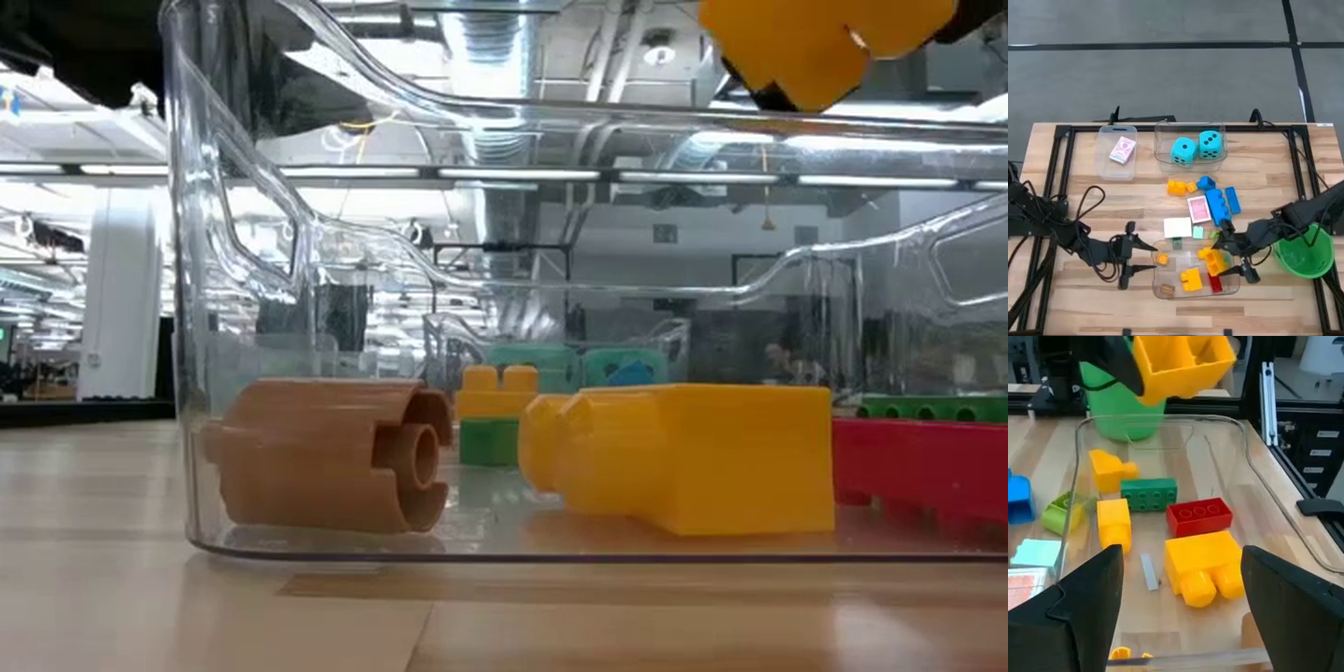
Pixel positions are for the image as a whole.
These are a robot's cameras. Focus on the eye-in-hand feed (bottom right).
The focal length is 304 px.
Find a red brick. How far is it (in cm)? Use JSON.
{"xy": [1198, 514], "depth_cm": 32.0}
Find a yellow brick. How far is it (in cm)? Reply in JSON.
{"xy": [1180, 364], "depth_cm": 21.7}
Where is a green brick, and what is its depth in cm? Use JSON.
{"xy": [1147, 492], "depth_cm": 33.6}
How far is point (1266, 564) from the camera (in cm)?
8.7
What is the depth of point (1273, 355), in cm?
53.4
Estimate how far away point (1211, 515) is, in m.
0.33
